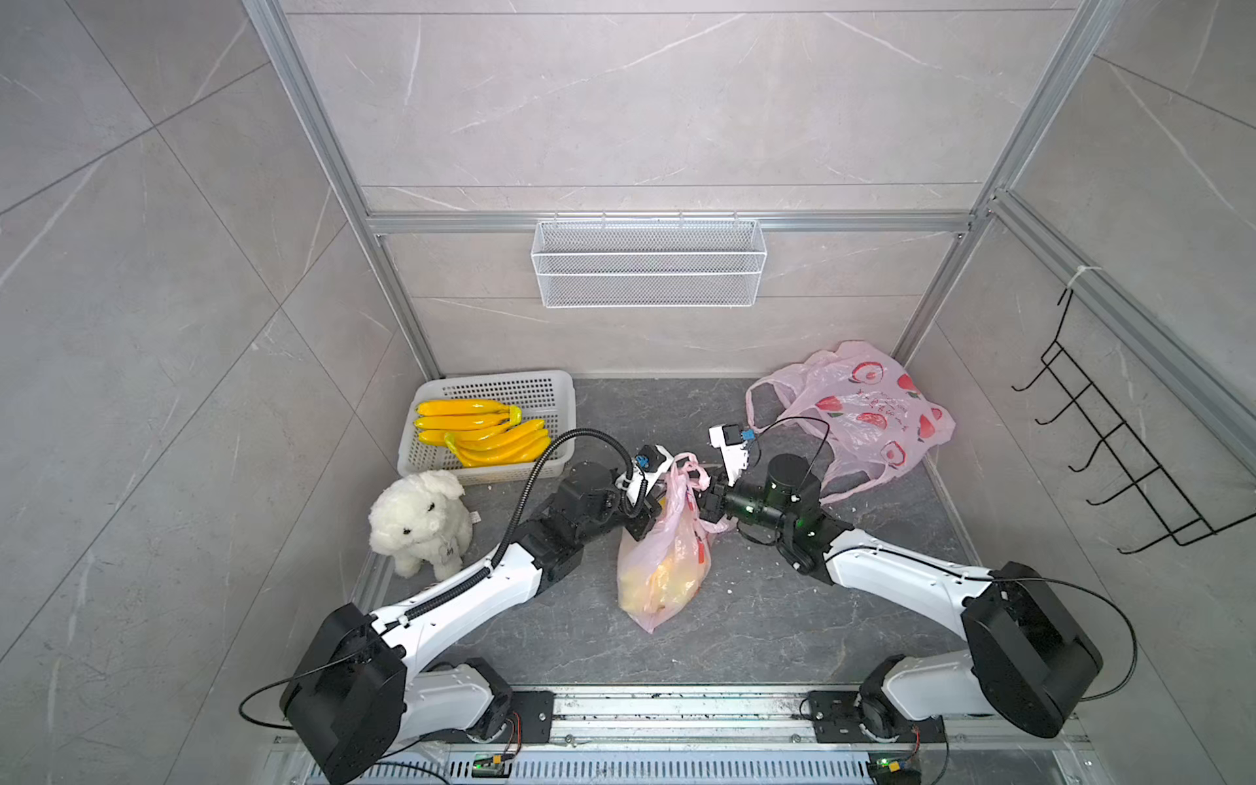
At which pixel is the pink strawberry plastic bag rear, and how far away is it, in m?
(871, 417), 1.041 m
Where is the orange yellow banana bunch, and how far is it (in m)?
(479, 434), 1.069 m
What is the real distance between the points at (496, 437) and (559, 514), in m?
0.500
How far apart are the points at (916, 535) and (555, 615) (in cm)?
72.8
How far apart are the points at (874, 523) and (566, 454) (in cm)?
64.4
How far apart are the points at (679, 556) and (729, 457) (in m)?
0.188
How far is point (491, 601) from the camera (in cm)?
50.9
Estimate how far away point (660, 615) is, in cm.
80.5
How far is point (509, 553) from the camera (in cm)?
56.1
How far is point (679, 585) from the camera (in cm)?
78.2
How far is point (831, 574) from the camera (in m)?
0.614
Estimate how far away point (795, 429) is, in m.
1.122
